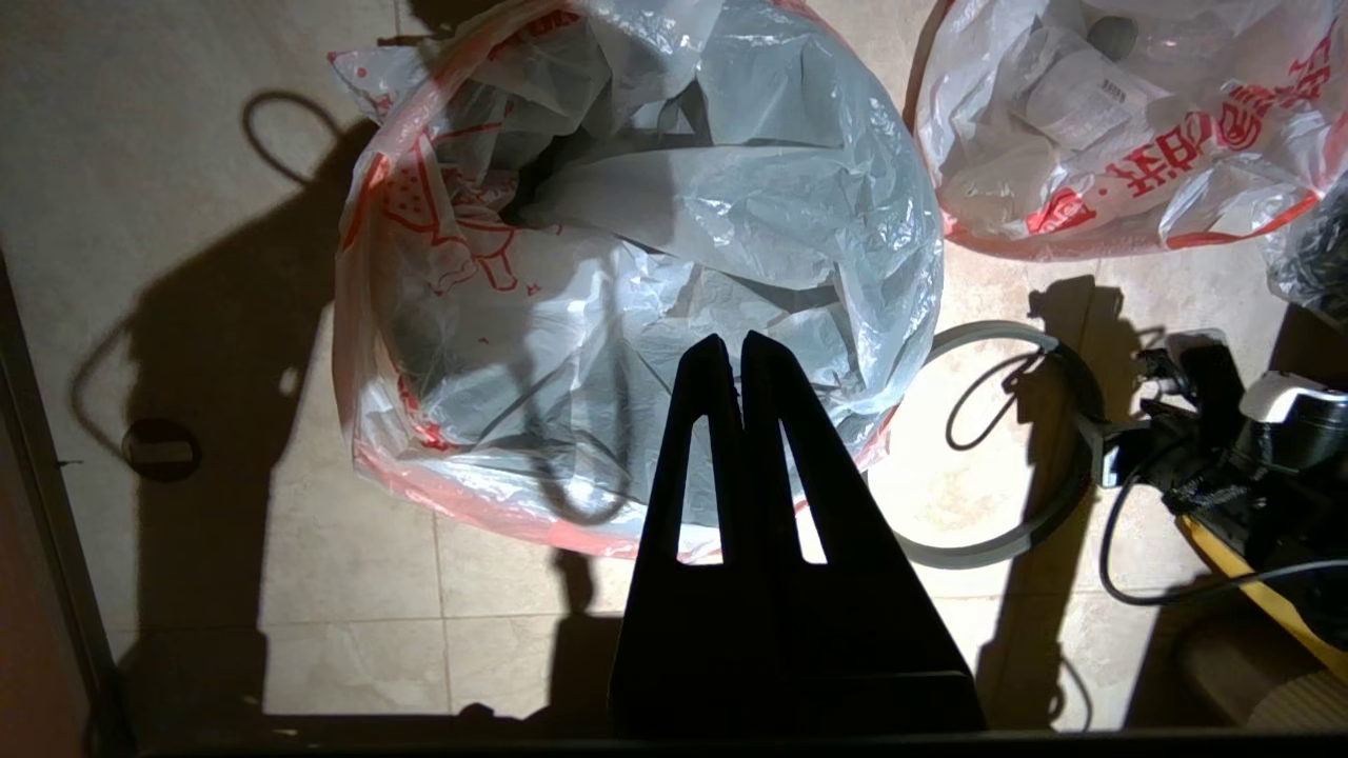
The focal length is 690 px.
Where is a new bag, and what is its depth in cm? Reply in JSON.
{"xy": [675, 275], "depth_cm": 36.3}
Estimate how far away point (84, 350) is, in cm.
56.8
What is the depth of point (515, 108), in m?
0.300
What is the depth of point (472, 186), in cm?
29.8
